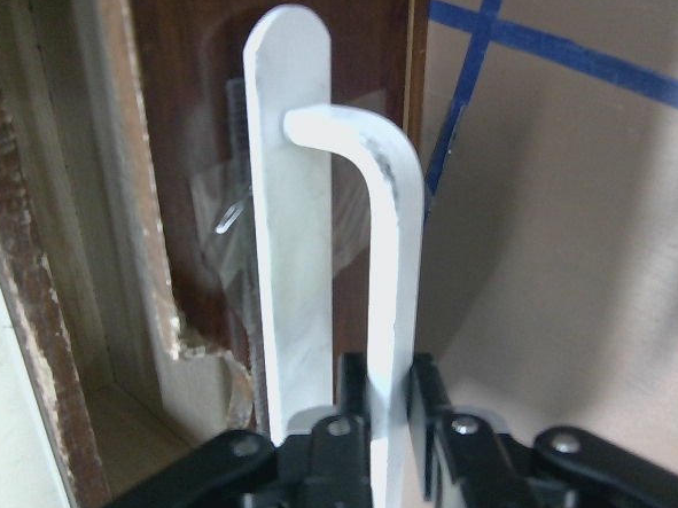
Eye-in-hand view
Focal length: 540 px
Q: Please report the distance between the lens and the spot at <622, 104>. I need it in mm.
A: The spot at <622, 104> has a depth from the camera of 217 mm.
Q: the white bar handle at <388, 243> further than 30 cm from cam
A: Nope
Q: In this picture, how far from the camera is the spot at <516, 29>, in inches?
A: From the lens, the spot at <516, 29> is about 9.3 in away.
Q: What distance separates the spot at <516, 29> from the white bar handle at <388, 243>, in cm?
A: The 3D distance between the spot at <516, 29> and the white bar handle at <388, 243> comes to 16.7 cm.
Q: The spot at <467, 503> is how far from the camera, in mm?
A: The spot at <467, 503> sits 81 mm from the camera.
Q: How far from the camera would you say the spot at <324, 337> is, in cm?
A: The depth of the spot at <324, 337> is 16.0 cm.
